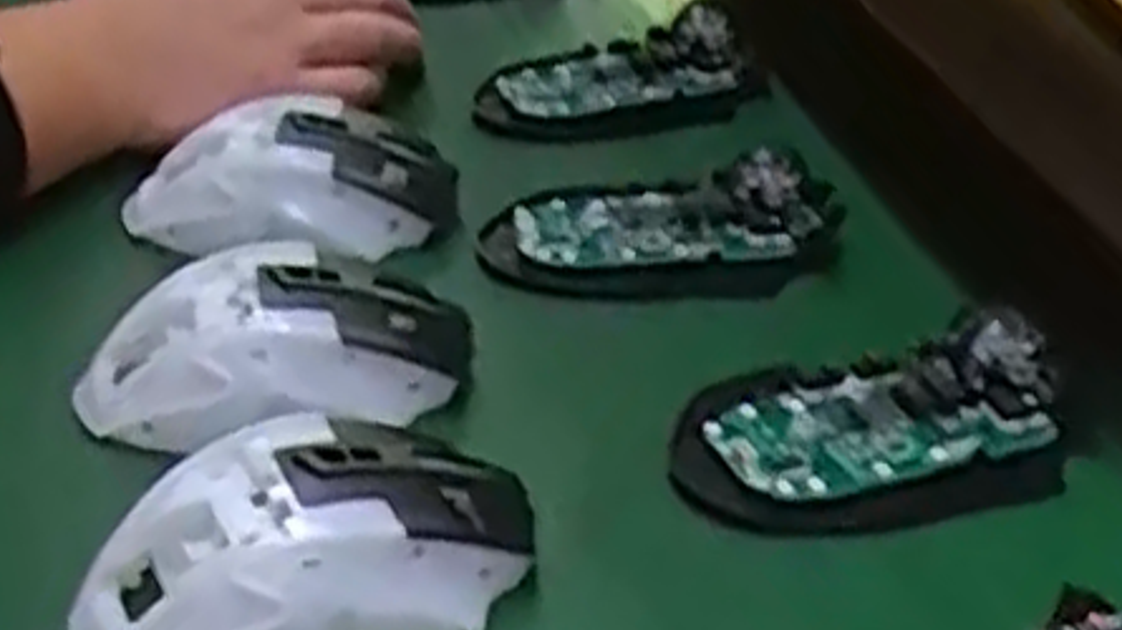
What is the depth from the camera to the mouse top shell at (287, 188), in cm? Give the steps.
Edge pixels: (124, 201), (457, 207)
Actual size across the view: about 11.2 cm
Apparent size = sqrt((457 - 124)^2 + (207 - 201)^2) = 333 px
Focal length: about 1650 px
Depth = focal length * actual size / apparent size = 1650 * 11.2 / 333 = 55.5 cm
